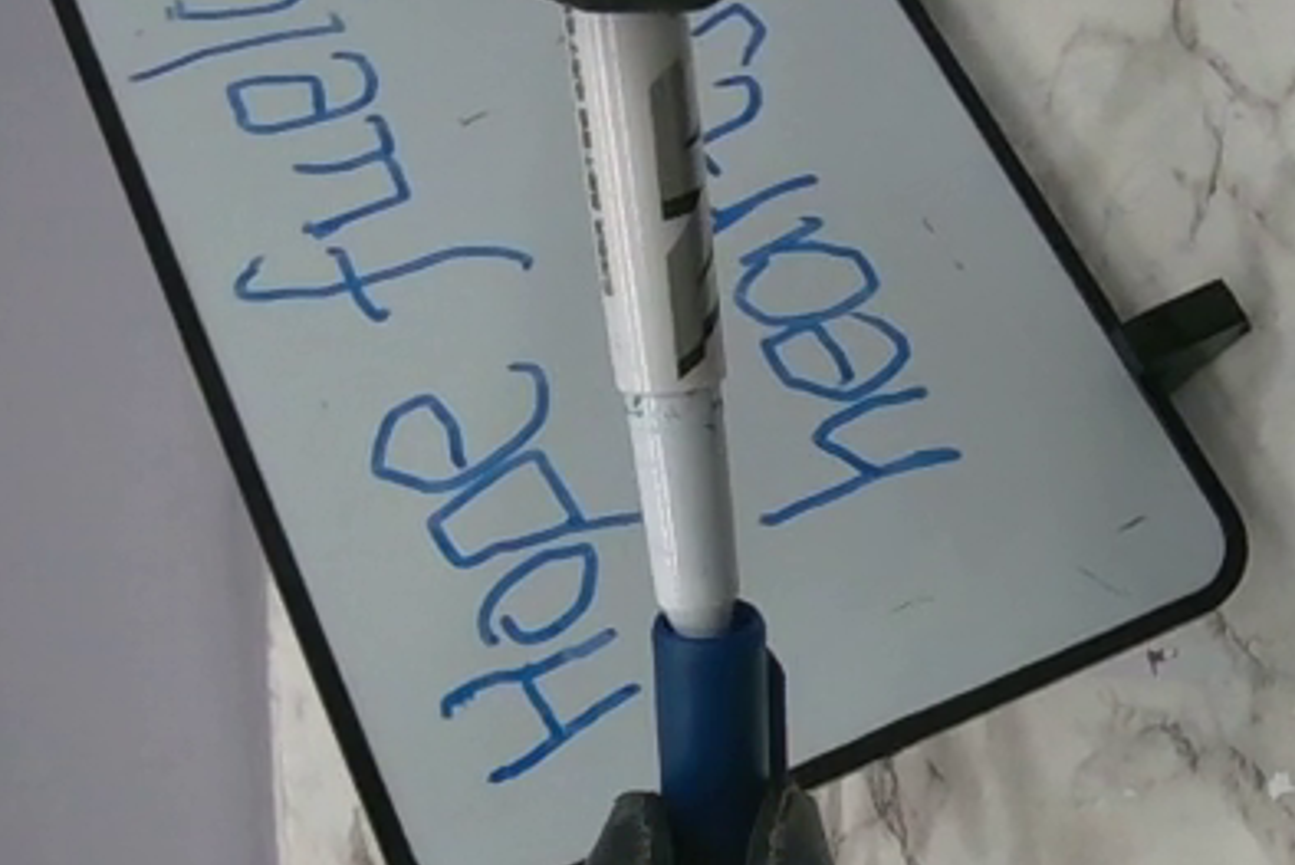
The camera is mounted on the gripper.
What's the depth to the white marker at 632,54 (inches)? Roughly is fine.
approx. 4 in
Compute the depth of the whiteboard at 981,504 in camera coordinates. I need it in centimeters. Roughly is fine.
approx. 33 cm
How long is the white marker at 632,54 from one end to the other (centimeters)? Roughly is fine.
approx. 5 cm
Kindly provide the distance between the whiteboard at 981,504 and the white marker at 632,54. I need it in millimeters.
approx. 231 mm
